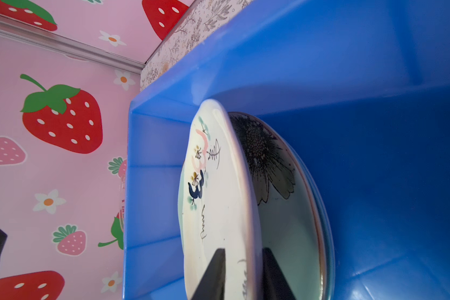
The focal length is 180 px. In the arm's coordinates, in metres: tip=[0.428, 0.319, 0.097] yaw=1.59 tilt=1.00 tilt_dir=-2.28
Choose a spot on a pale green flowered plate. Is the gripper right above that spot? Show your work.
Pale green flowered plate: at (281, 200)
Spot straight below the gripper: (281, 244)
Offset right in the image ~ 0.002 m
Offset up in the image ~ 0.027 m
Image right, in the arm's axes = (cos(yaw), sin(yaw)) = (cos(1.59), sin(1.59)) = (-0.019, 1.000)
Image up, in the arm's axes = (-sin(yaw), cos(yaw)) = (-1.000, -0.019)
Move = offset right * image right + offset up * image up = 0.002 * (-0.019, 1.000) + 0.027 * (-1.000, -0.019) = (-0.027, 0.001) m
Goal = tip + move = (0.428, 0.319) + (-0.027, 0.001) = (0.401, 0.320) m
Length of the move = sqrt((-0.027)**2 + 0.001**2) = 0.027 m
Lined up (within 0.02 m)? 0.027 >= 0.02, so no
